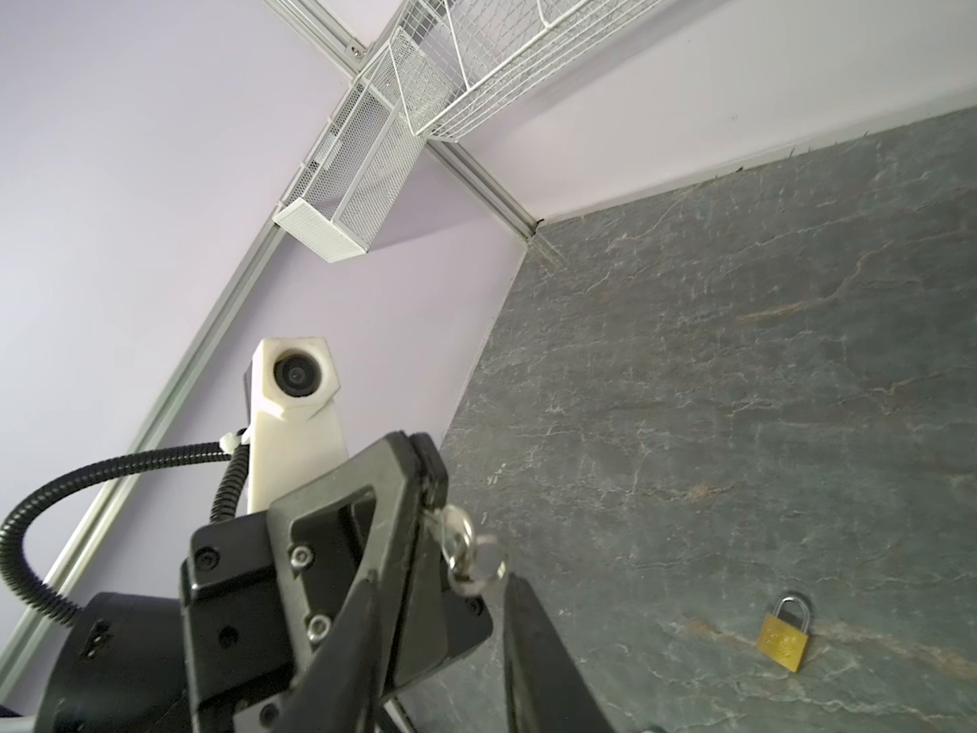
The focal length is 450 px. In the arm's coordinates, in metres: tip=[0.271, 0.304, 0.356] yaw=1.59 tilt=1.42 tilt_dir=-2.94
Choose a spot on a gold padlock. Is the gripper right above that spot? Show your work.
Gold padlock: at (783, 641)
Going straight down, the gripper lands at: (436, 603)
Error right in the image ≈ -0.025 m, after correcting for the viewing angle (in raw pixels, the point is right of the landing spot)
Error up in the image ≈ 0.069 m, after correcting for the viewing angle (in raw pixels, the point is below the landing spot)
Image right, in the arm's axes = (cos(yaw), sin(yaw)) = (cos(1.59), sin(1.59)) = (-0.019, 1.000)
Image up, in the arm's axes = (-sin(yaw), cos(yaw)) = (-1.000, -0.019)
Move = error right · image right + error up · image up = -0.025 · (-0.019, 1.000) + 0.069 · (-1.000, -0.019) = (-0.069, -0.026) m
New position = tip + move = (0.271, 0.304) + (-0.069, -0.026) = (0.202, 0.278) m
Length of the move = √((-0.069)² + (-0.026)²) = 0.074 m
Lined up (within 0.02 m)? 0.074 ≥ 0.02, so no
